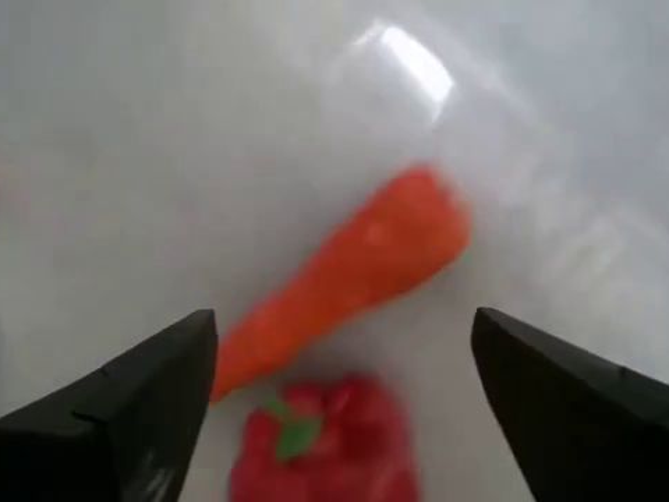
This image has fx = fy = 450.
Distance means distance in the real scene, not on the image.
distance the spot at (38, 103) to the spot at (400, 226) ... 18.5 centimetres
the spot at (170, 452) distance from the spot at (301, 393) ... 10.3 centimetres
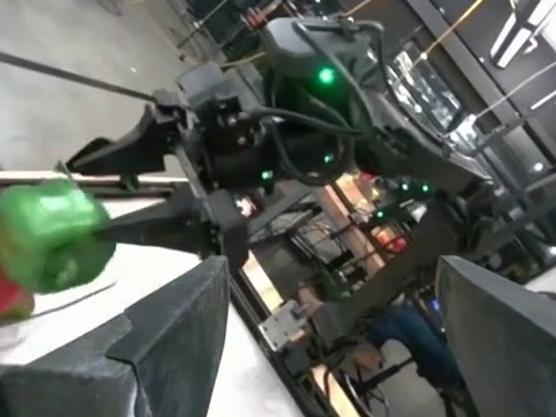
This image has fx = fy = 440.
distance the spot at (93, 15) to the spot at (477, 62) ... 314.6 centimetres
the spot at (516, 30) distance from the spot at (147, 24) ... 299.7 centimetres
